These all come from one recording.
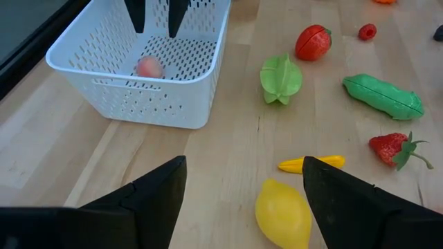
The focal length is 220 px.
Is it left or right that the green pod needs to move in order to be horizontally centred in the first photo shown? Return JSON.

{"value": "left"}

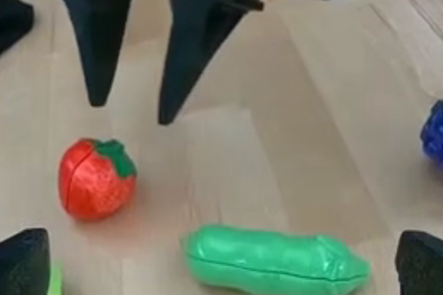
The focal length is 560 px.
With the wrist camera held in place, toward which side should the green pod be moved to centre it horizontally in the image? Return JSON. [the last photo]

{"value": "left"}

